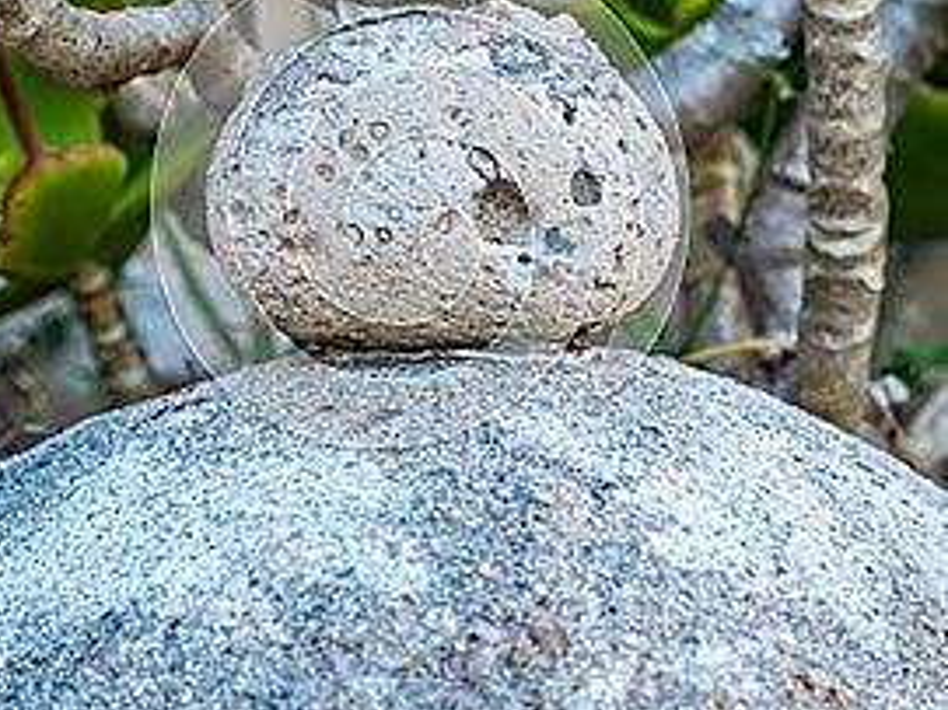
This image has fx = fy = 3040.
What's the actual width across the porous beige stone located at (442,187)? 4.5 in
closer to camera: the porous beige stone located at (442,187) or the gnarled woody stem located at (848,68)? the porous beige stone
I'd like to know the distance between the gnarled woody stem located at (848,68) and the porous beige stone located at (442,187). 7.5 in
